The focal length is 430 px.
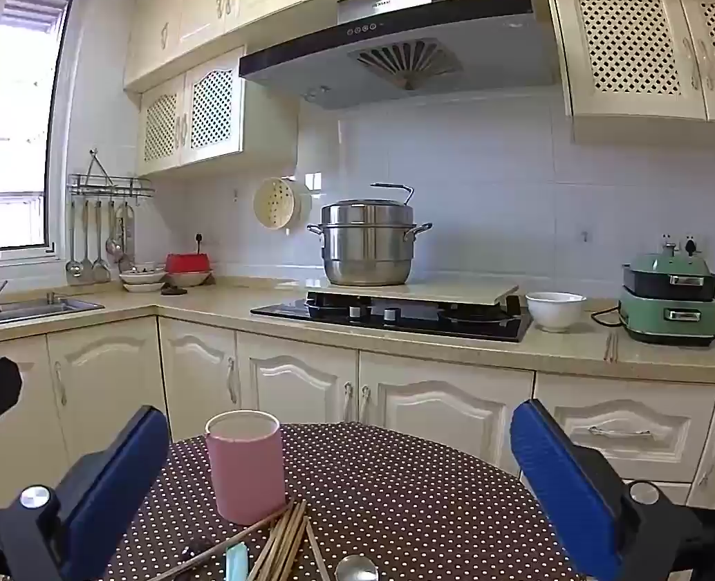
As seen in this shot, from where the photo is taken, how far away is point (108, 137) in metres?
1.626

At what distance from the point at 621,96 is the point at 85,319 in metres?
1.600

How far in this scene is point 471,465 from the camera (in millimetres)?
523

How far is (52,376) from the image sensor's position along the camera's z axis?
1004 millimetres

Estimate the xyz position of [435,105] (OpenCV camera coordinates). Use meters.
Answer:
(0.274, -0.634, 1.360)

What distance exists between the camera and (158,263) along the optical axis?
1869 mm

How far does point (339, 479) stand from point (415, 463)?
10.8 centimetres

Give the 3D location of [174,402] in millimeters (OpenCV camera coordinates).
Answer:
(-636, 396, 1365)

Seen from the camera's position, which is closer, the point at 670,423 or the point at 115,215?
the point at 670,423

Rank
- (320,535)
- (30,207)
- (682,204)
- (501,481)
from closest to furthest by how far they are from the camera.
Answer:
(320,535)
(501,481)
(682,204)
(30,207)

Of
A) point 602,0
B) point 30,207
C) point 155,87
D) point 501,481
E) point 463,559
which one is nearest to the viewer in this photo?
point 463,559

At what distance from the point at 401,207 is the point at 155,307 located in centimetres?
86.7

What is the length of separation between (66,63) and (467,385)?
2036 millimetres

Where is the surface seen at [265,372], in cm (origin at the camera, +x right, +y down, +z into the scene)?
(-24.4, 21.9, 111.3)

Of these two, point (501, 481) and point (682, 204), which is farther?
point (682, 204)

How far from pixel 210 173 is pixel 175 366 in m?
0.936

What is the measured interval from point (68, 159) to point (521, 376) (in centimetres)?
185.0

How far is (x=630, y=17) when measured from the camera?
0.751m

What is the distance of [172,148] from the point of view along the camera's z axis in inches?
64.28

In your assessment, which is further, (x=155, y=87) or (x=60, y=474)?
(x=155, y=87)

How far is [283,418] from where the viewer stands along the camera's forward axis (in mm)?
1104

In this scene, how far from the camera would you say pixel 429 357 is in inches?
34.28

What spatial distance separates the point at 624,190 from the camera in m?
1.084
